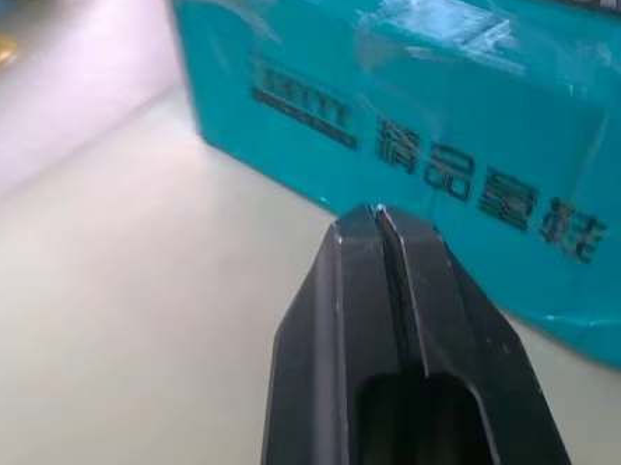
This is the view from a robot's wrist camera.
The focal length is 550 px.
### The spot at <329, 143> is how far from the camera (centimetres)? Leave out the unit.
19.8

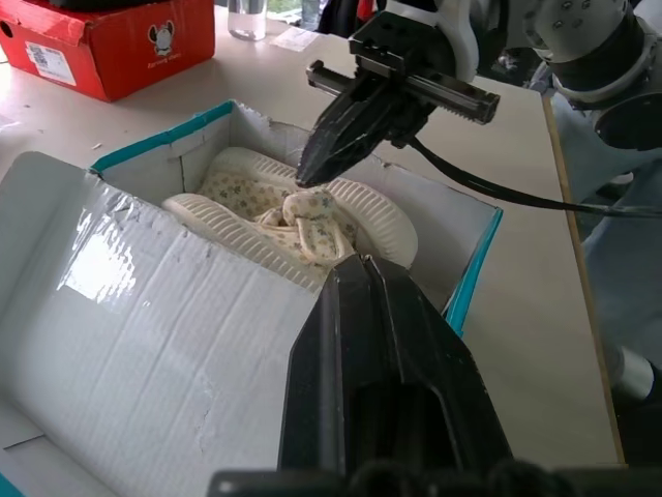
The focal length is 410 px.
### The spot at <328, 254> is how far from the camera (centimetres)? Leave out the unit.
23.2

